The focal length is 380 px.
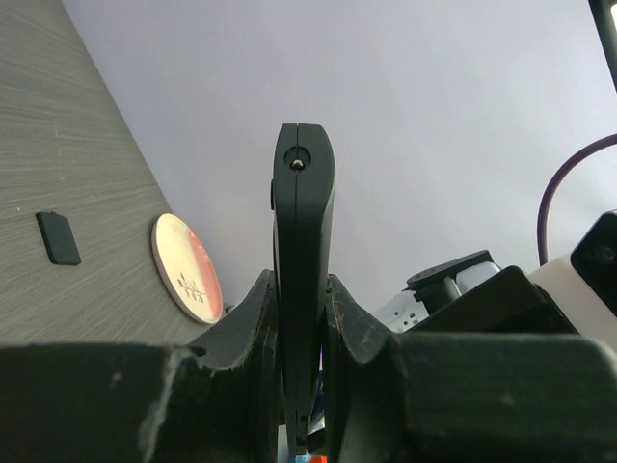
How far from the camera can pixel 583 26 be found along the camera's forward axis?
74.0 centimetres

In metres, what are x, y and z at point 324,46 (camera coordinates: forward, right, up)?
(0.731, 0.029, 0.363)

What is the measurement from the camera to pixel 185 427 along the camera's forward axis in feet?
0.118

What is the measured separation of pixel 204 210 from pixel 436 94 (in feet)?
1.721

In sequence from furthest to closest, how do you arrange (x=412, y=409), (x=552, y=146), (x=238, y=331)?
1. (x=552, y=146)
2. (x=238, y=331)
3. (x=412, y=409)

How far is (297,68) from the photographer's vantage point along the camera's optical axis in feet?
2.417

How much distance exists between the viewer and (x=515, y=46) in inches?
29.24

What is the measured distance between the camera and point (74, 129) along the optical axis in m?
0.522

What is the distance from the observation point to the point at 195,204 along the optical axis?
77.4cm

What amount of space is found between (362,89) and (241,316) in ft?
2.406

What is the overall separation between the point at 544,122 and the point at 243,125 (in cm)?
61.6

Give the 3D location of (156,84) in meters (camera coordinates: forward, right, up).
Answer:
(0.729, -0.297, 0.290)

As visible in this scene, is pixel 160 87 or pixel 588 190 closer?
pixel 160 87

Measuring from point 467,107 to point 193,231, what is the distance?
0.614 metres

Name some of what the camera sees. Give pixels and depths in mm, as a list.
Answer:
- small black back cover [59, 237]: 391 mm
- remote control [302, 222]: 75 mm

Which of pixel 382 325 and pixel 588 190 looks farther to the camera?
pixel 588 190

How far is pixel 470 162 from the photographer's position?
784 mm

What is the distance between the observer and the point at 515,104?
2.507 feet
